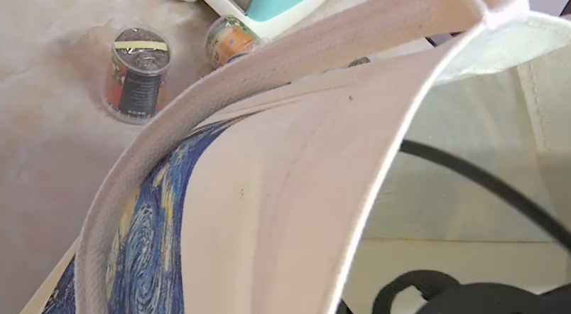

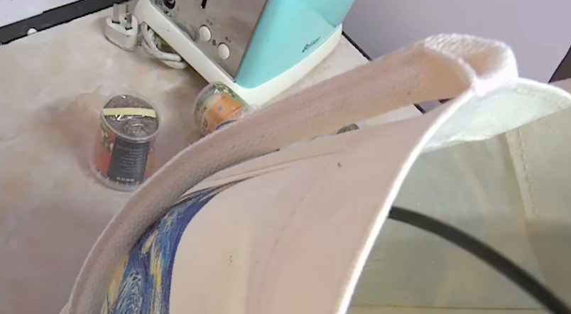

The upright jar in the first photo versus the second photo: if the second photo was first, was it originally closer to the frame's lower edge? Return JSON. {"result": "yes"}
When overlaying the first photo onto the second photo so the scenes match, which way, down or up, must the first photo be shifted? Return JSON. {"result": "down"}
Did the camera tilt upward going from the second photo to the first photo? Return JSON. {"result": "no"}
